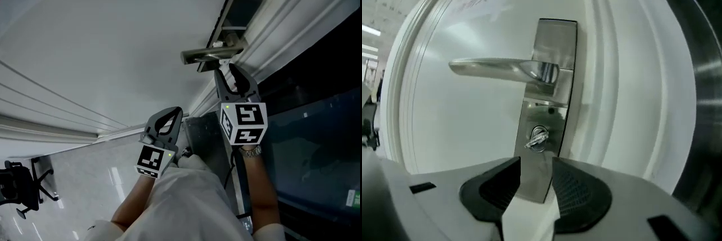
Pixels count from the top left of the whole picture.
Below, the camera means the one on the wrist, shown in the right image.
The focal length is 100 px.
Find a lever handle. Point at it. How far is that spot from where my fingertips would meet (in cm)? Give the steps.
Where the fingertips would meet: pixel (527, 155), depth: about 10.7 cm
Lever handle: pixel (496, 68), depth: about 9.1 cm
Ahead = object depth - fingertip depth = 9.1 - 10.7 = -1.6 cm
Right of the fingertips: about -3.0 cm
Down from the fingertips: about -9.3 cm
Distance = sqrt(ahead^2 + right^2 + down^2) = sqrt((-1.6)^2 + (-3.0)^2 + (-9.3)^2) = 9.9 cm
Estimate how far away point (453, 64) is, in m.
0.10
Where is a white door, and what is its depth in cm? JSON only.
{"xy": [453, 139], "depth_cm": 18.1}
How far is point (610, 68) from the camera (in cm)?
10.2
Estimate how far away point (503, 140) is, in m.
0.16
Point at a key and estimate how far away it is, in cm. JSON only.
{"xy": [537, 138], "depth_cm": 13.7}
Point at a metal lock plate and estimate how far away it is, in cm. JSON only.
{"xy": [556, 40], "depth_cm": 13.9}
